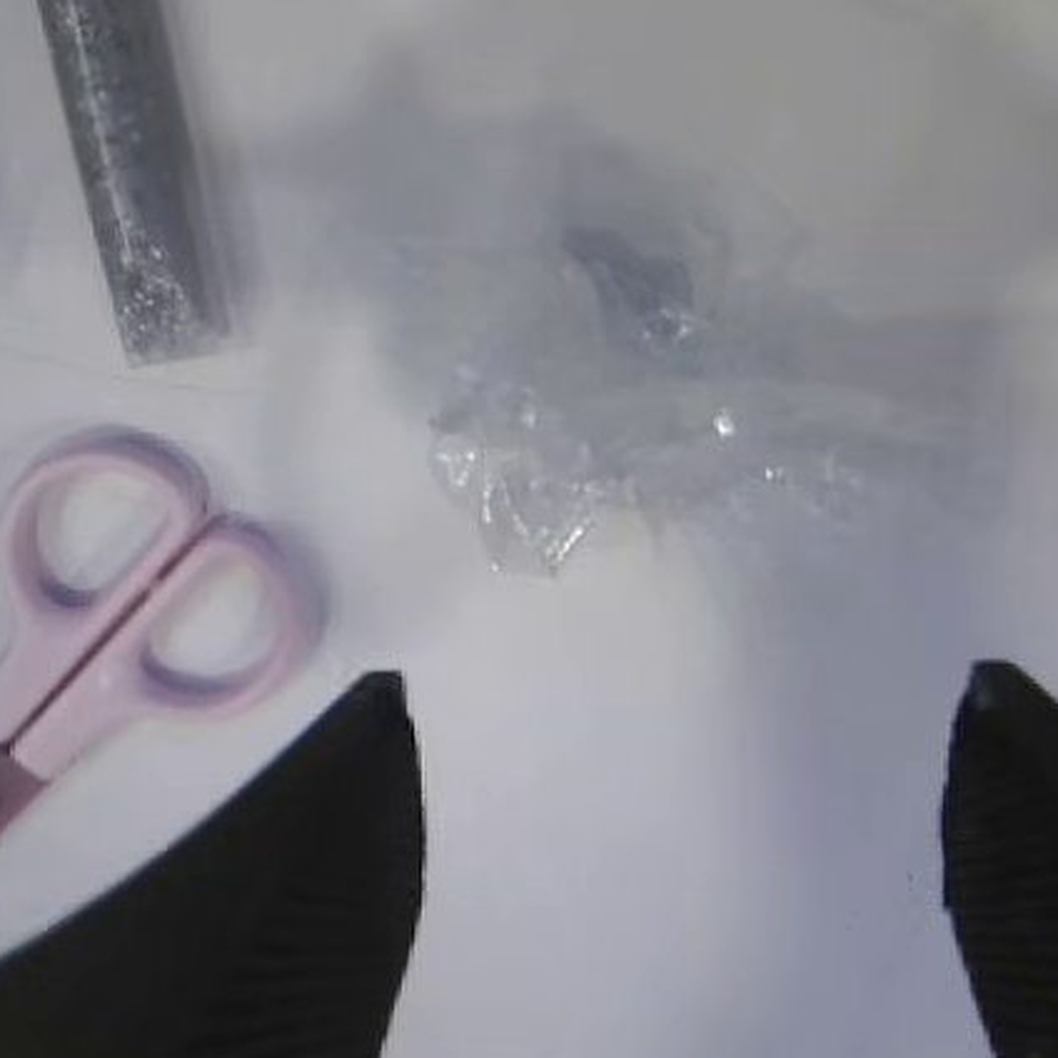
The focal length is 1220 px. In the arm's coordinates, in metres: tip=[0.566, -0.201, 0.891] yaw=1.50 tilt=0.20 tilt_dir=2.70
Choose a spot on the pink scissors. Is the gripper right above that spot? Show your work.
Pink scissors: pixel (101, 632)
Going straight down, the gripper lands at: (628, 458)
Error right in the image ≈ -0.089 m
Error up in the image ≈ -0.026 m
Image right, in the arm's axes = (cos(yaw), sin(yaw)) = (cos(1.50), sin(1.50)) = (0.071, 0.997)
Image up, in the arm's axes = (-sin(yaw), cos(yaw)) = (-0.997, 0.071)
Move = error right * image right + error up * image up = -0.089 * (0.071, 0.997) + (-0.026) * (-0.997, 0.071) = (0.020, -0.091) m
Goal = tip + move = (0.566, -0.201) + (0.020, -0.091) = (0.586, -0.292) m
Length of the move = sqrt(0.020^2 + (-0.091)^2) = 0.093 m
Lined up (within 0.02 m)? 0.093 >= 0.02, so no
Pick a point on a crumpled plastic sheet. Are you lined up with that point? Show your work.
Crumpled plastic sheet: pixel (650, 430)
Going straight down, the gripper lands at: (628, 458)
Error right in the image ≈ 0.004 m
Error up in the image ≈ 0.005 m
Image right, in the arm's axes = (cos(yaw), sin(yaw)) = (cos(1.50), sin(1.50)) = (0.071, 0.997)
Image up, in the arm's axes = (-sin(yaw), cos(yaw)) = (-0.997, 0.071)
Move = error right * image right + error up * image up = 0.004 * (0.071, 0.997) + 0.005 * (-0.997, 0.071) = (-0.005, 0.004) m
Goal = tip + move = (0.566, -0.201) + (-0.005, 0.004) = (0.561, -0.197) m
Length of the move = sqrt((-0.005)^2 + 0.004^2) = 0.006 m
Lined up (within 0.02 m)? 0.006 < 0.02, so yes
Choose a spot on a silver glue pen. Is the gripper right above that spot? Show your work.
Silver glue pen: pixel (121, 131)
Going straight down, the gripper lands at: (628, 458)
Error right in the image ≈ -0.078 m
Error up in the image ≈ 0.056 m
Image right, in the arm's axes = (cos(yaw), sin(yaw)) = (cos(1.50), sin(1.50)) = (0.071, 0.997)
Image up, in the arm's axes = (-sin(yaw), cos(yaw)) = (-0.997, 0.071)
Move = error right * image right + error up * image up = -0.078 * (0.071, 0.997) + 0.056 * (-0.997, 0.071) = (-0.061, -0.074) m
Goal = tip + move = (0.566, -0.201) + (-0.061, -0.074) = (0.505, -0.275) m
Length of the move = sqrt((-0.061)^2 + (-0.074)^2) = 0.096 m
Lined up (within 0.02 m)? 0.096 >= 0.02, so no
